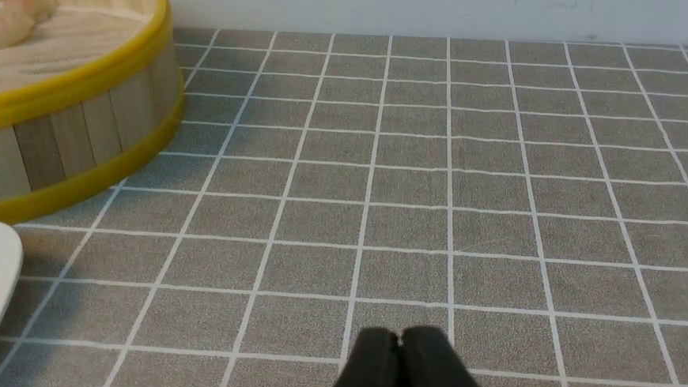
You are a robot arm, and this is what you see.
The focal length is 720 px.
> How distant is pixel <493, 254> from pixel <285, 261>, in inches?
4.1
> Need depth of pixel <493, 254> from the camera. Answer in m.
0.357
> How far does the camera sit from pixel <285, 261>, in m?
0.351
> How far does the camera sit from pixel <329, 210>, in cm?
38.4
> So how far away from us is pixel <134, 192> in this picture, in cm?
39.4
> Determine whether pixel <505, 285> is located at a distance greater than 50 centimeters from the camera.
No
